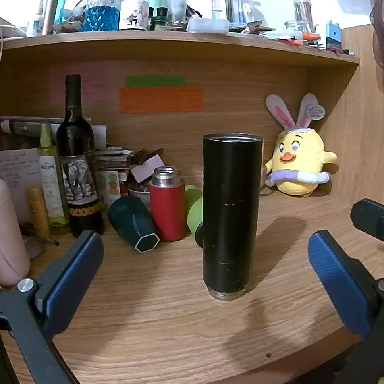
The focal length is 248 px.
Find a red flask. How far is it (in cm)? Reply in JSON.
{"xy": [168, 204], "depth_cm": 40.9}
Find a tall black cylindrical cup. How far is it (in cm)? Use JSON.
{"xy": [231, 216], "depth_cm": 25.4}
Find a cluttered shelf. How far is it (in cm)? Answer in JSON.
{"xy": [166, 39], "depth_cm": 35.0}
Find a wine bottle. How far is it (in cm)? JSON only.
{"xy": [77, 164], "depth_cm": 37.5}
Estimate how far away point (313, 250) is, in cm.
10.3
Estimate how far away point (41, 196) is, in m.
0.39
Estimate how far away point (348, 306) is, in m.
0.07
